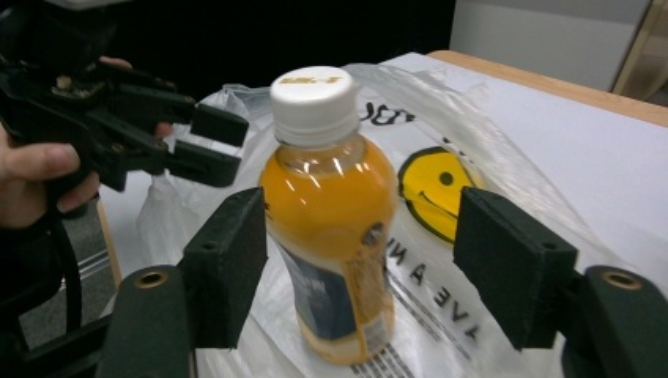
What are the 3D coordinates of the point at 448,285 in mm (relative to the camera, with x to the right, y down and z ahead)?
(78, 66, 230)

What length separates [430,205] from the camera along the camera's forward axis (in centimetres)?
29.0

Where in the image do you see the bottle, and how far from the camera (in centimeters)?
(336, 213), 12.7 centimeters

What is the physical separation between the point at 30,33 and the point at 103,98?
0.155ft

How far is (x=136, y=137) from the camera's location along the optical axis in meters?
0.190

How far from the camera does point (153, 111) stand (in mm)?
240

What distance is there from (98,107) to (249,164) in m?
0.111

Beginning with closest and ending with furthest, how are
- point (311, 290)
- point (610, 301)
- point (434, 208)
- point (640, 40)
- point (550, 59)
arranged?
point (610, 301)
point (311, 290)
point (434, 208)
point (640, 40)
point (550, 59)

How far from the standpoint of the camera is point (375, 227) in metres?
0.135

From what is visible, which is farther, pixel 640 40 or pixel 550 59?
pixel 550 59

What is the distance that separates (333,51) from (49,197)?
1341 millimetres

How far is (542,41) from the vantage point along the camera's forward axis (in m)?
1.268

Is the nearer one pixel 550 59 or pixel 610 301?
pixel 610 301

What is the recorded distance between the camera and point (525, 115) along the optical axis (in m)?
0.390

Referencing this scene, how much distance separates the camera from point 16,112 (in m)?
0.173

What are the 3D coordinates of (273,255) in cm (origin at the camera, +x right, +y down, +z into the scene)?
(-4.7, 5.3, 27.1)

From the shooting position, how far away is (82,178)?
0.211 metres

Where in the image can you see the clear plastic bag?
(430, 260)

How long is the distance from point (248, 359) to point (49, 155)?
15.7 cm
